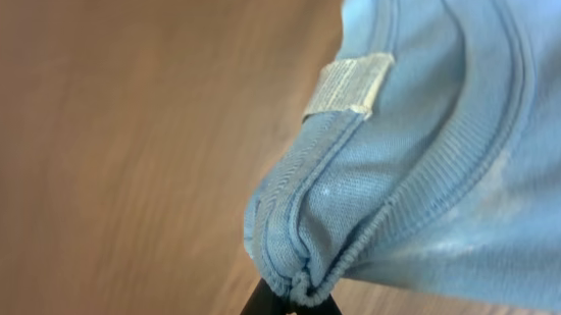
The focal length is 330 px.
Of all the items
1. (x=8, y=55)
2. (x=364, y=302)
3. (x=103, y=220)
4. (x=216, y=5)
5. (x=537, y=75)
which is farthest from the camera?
(x=8, y=55)

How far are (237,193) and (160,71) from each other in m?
0.115

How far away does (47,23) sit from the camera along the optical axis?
306 mm

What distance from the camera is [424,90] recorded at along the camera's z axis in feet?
0.511

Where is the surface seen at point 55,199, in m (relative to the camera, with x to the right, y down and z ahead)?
(-0.215, 0.040, 0.320)

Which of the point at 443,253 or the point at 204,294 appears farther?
the point at 204,294

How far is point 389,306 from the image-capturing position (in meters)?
0.217

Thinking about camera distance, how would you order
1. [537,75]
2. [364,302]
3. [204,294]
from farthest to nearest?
[204,294] → [364,302] → [537,75]

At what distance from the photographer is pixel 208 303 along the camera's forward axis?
26.7cm

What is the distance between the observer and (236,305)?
0.258m

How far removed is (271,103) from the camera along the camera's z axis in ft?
0.775

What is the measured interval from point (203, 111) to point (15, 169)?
0.744 ft

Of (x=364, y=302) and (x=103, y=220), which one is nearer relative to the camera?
(x=364, y=302)

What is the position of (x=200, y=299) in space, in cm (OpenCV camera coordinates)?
(-6.5, 11.6, 26.9)

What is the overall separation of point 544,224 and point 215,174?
0.204 metres

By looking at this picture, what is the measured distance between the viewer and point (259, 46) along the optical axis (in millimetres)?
236

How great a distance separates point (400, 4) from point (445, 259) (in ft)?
0.423

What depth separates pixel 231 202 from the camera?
0.830ft

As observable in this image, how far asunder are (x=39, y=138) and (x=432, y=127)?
1.135 feet

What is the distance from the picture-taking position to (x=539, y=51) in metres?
0.142

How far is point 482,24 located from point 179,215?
23.9 centimetres

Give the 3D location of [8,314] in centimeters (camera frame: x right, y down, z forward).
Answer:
(-29.1, 16.9, 35.7)

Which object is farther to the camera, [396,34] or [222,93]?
[222,93]
